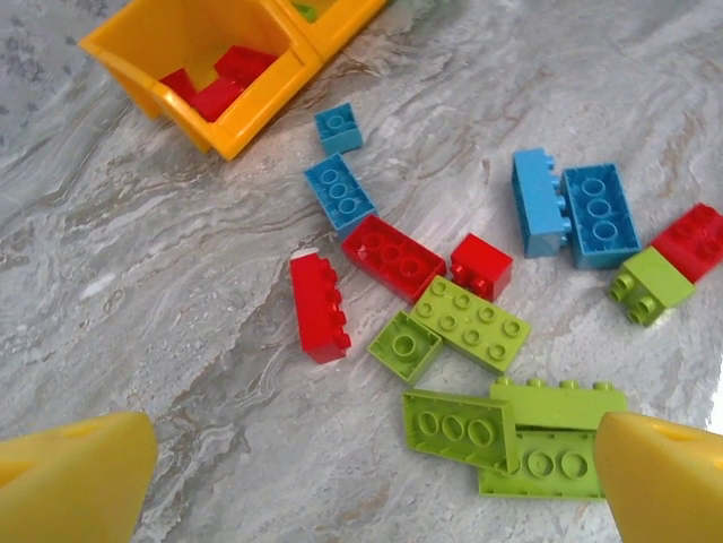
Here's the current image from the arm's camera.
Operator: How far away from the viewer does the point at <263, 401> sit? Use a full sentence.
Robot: From the lens, the point at <263, 401> is about 0.285 metres away.
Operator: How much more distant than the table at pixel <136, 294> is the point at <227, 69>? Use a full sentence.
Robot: The depth of the point at <227, 69> exceeds that of the table at pixel <136, 294> by 0.064 metres.
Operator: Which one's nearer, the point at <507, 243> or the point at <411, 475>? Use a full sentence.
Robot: In this photo, of the point at <507, 243> and the point at <411, 475>, the one closer to the camera is the point at <411, 475>.
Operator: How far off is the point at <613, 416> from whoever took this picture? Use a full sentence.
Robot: The camera is separated from the point at <613, 416> by 0.086 metres.
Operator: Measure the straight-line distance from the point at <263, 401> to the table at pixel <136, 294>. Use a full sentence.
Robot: The Euclidean distance from the point at <263, 401> to the table at pixel <136, 294> measures 0.147 metres.
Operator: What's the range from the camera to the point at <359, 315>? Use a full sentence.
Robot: Measured from the camera, the point at <359, 315> is 0.296 metres away.
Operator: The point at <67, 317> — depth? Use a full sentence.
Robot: The depth of the point at <67, 317> is 0.354 metres.
